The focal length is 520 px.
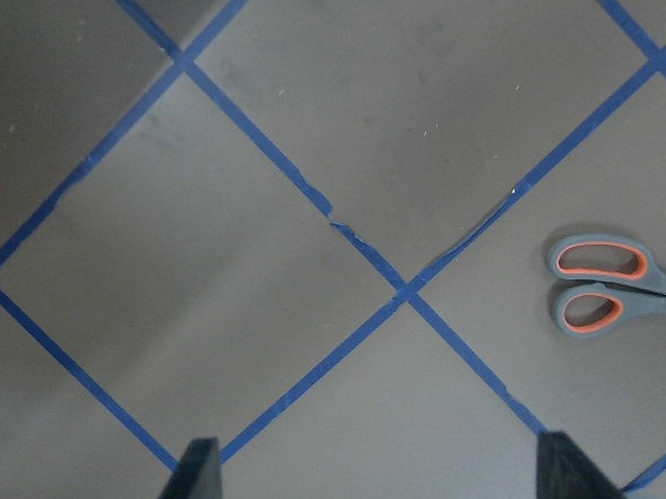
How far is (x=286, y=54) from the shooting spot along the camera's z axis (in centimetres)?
37.6

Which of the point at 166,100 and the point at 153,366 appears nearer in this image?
the point at 166,100

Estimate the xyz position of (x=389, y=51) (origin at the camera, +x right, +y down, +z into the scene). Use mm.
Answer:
(40, -141, 371)

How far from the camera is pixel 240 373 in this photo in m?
0.411

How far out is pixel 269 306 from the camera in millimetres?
402

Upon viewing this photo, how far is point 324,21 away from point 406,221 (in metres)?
0.154

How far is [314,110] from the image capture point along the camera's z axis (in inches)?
14.96

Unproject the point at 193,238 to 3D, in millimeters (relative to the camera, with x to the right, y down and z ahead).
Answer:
(-107, -9, 399)

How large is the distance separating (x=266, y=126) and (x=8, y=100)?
7.77 inches

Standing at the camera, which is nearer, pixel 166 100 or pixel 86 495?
pixel 166 100

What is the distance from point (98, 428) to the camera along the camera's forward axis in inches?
16.74

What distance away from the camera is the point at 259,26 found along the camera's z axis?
0.374m

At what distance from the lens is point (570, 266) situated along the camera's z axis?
1.258 ft

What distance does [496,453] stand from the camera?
1.334ft

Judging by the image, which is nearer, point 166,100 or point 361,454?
point 166,100

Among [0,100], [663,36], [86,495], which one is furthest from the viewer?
[86,495]

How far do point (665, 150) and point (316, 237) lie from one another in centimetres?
25.6

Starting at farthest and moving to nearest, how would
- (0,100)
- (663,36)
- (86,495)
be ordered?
(86,495), (0,100), (663,36)

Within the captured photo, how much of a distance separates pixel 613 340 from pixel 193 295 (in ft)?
1.056

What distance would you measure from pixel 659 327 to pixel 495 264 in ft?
0.435

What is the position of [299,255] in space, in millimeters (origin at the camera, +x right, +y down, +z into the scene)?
(-25, 4, 395)

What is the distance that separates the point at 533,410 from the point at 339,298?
6.84 inches

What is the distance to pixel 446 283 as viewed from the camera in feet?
1.282
